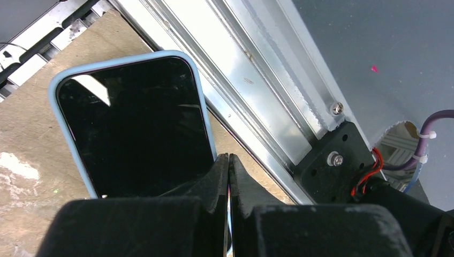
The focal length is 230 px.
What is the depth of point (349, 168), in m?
0.214
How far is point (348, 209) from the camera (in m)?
0.033
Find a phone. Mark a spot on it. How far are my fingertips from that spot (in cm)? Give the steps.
Where the fingertips would meet: at (228, 173), depth: about 14.8 cm
Phone: at (128, 100), depth: about 12.3 cm
Forward = object depth - fingertip depth = 12.3 - 14.8 = -2.5 cm
Right of the fingertips: about -5.3 cm
Down from the fingertips: about -4.3 cm
Distance = sqrt(forward^2 + right^2 + down^2) = sqrt((-2.5)^2 + (-5.3)^2 + (-4.3)^2) = 7.3 cm
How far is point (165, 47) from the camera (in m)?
0.134
